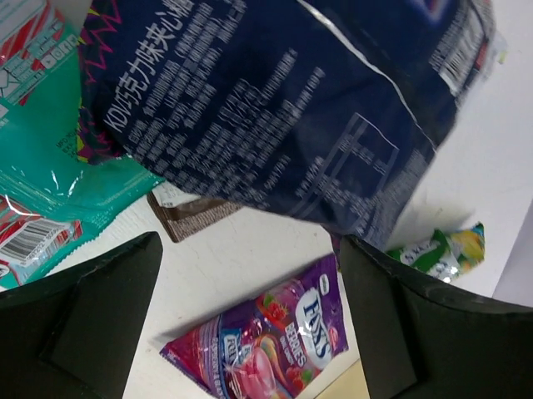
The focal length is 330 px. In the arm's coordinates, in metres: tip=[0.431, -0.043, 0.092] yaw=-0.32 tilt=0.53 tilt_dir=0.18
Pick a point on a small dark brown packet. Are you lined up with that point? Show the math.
Small dark brown packet: at (184, 214)
Going straight down, the gripper lands at: (197, 165)
Gap right in the picture ≈ -0.016 m
Gap up in the picture ≈ -0.022 m
Picture right, in the arm's axes = (cos(yaw), sin(yaw)) = (cos(-0.32), sin(-0.32)) = (0.949, -0.315)
Picture up, in the arm's axes = (-sin(yaw), cos(yaw)) = (0.315, 0.949)
Move = gap right × picture right + gap up × picture up = -0.016 × (0.949, -0.315) + (-0.022) × (0.315, 0.949) = (-0.022, -0.016) m
Goal = tip + move = (0.431, -0.043) + (-0.022, -0.016) = (0.409, -0.059) m
Distance to move = √((-0.022)² + (-0.016)²) = 0.027 m
Lined up (within 0.02 m)? 0.027 ≥ 0.02, so no
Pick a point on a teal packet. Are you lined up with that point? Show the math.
Teal packet: at (60, 199)
Going straight down, the gripper lands at: (197, 165)
Gap right in the picture ≈ -0.073 m
Gap up in the picture ≈ 0.013 m, after correcting for the viewing angle (in raw pixels, the point is below the landing spot)
Picture right, in the arm's axes = (cos(yaw), sin(yaw)) = (cos(-0.32), sin(-0.32)) = (0.949, -0.315)
Picture up, in the arm's axes = (-sin(yaw), cos(yaw)) = (0.315, 0.949)
Move = gap right × picture right + gap up × picture up = -0.073 × (0.949, -0.315) + 0.013 × (0.315, 0.949) = (-0.065, 0.035) m
Goal = tip + move = (0.431, -0.043) + (-0.065, 0.035) = (0.366, -0.008) m
Distance to move = √((-0.065)² + 0.035²) = 0.074 m
Lined up (within 0.02 m)? 0.074 ≥ 0.02, so no
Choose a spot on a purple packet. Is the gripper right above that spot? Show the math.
Purple packet: at (269, 345)
Going straight down, the gripper lands at: (197, 165)
Gap right in the picture ≈ 0.034 m
Gap up in the picture ≈ -0.183 m
Picture right, in the arm's axes = (cos(yaw), sin(yaw)) = (cos(-0.32), sin(-0.32)) = (0.949, -0.315)
Picture up, in the arm's axes = (-sin(yaw), cos(yaw)) = (0.315, 0.949)
Move = gap right × picture right + gap up × picture up = 0.034 × (0.949, -0.315) + (-0.183) × (0.315, 0.949) = (-0.025, -0.184) m
Goal = tip + move = (0.431, -0.043) + (-0.025, -0.184) = (0.406, -0.227) m
Distance to move = √((-0.025)² + (-0.184)²) = 0.186 m
Lined up (within 0.02 m)? 0.186 ≥ 0.02, so no
